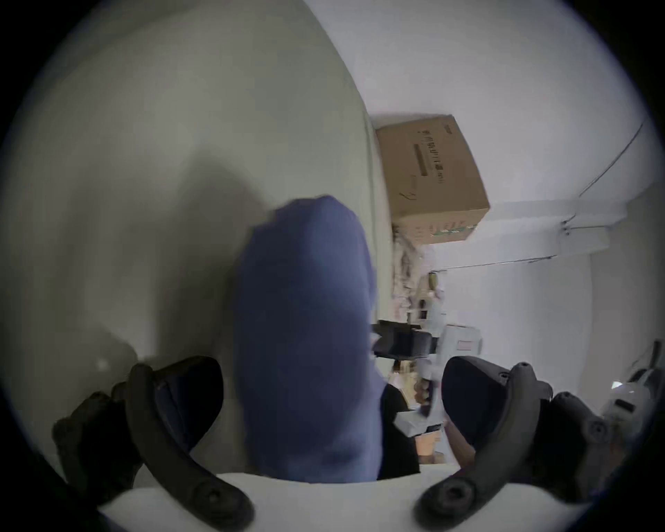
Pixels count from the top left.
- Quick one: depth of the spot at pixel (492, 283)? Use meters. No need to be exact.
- 1.57 m from the camera.
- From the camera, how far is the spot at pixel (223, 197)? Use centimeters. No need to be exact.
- It's roughly 9 cm from the lens.
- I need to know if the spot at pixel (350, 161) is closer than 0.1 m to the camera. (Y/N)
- N.
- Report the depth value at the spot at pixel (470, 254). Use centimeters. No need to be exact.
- Roughly 162 cm.
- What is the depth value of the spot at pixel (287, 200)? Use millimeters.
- 144 mm or so.
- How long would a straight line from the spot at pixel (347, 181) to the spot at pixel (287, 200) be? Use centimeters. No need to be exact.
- About 18 cm, straight-line.
